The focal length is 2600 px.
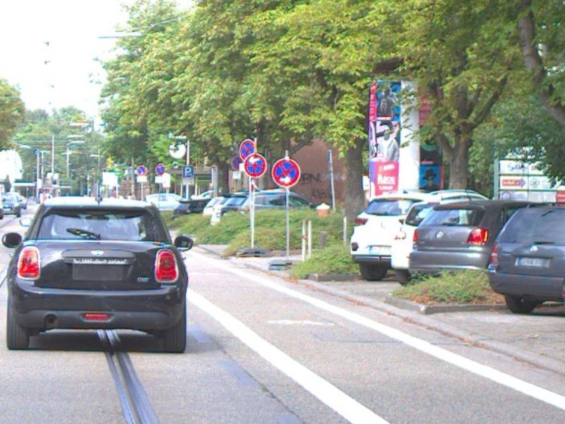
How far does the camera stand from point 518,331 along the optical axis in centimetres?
2842

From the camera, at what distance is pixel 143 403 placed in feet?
58.6

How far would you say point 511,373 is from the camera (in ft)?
73.8

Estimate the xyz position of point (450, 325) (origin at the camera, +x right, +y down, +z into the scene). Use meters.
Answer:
(1.96, 1.32, 30.48)

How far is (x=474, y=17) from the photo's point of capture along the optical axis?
4223 centimetres

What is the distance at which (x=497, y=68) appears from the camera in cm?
4831

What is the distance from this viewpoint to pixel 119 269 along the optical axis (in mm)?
23097

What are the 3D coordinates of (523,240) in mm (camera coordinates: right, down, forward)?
(3106, 373, 33748)

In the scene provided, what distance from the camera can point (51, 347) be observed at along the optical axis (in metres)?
23.8

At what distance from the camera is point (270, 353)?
24087mm

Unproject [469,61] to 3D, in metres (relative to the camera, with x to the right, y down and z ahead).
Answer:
(3.65, -2.90, 51.07)

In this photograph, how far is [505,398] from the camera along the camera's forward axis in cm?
1957
